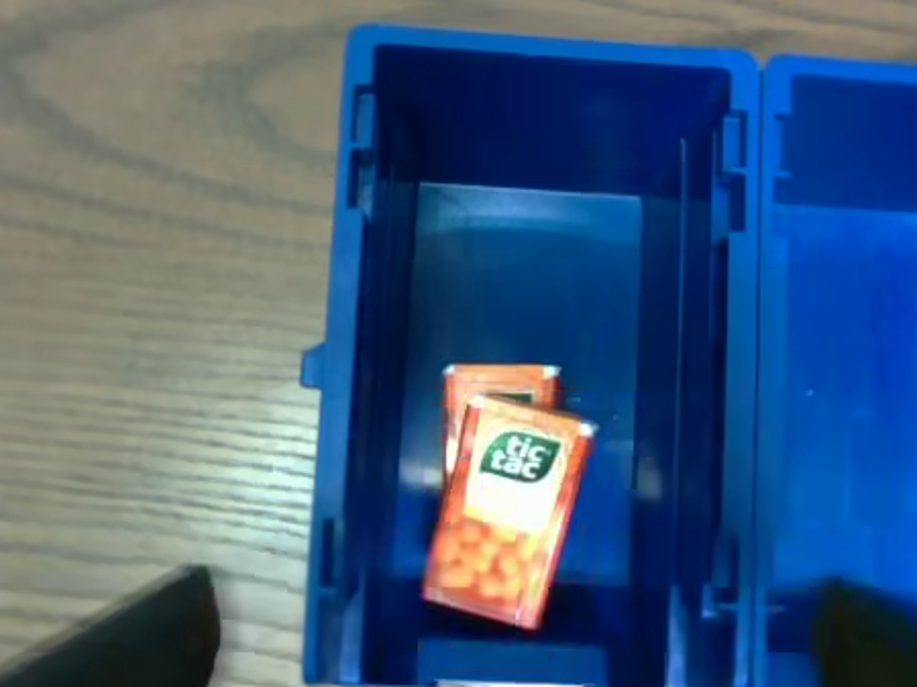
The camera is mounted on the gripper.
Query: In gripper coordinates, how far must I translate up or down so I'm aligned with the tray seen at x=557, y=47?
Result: Up 7.3 cm.
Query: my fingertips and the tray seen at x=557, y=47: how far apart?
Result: ~13.0 cm.
